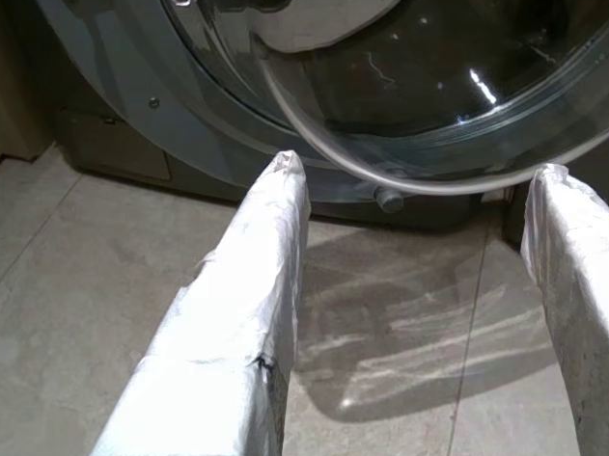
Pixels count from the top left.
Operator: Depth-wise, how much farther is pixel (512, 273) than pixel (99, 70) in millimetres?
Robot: I'd say 473 mm.
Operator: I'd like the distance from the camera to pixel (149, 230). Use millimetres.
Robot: The depth is 983 mm.
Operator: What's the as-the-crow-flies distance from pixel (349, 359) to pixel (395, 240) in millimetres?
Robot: 212 mm or so.
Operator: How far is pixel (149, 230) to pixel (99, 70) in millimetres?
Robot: Looks like 572 mm.
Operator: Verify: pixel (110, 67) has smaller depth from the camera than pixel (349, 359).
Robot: yes
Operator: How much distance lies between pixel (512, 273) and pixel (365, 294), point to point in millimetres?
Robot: Around 220 mm, point to point.
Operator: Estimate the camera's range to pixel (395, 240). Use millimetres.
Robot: It's roughly 955 mm from the lens.
